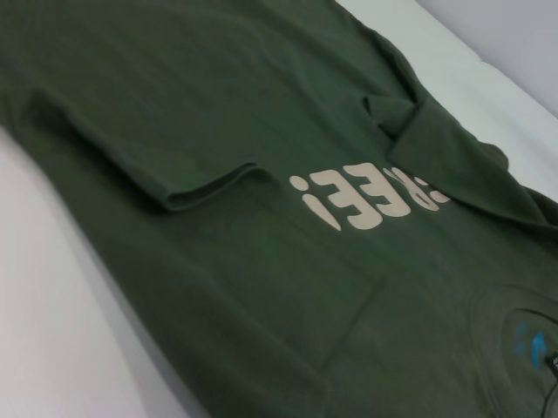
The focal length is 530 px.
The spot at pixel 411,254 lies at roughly 34.8 cm from the camera.
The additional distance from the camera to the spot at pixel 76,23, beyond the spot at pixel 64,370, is 16.9 cm.
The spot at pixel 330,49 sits 54.6 cm from the camera.
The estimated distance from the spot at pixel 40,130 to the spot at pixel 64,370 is 12.3 cm.
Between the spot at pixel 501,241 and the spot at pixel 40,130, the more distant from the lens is the spot at pixel 501,241.
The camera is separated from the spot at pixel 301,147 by 38.3 cm.
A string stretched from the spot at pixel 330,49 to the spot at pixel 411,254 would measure 28.0 cm.
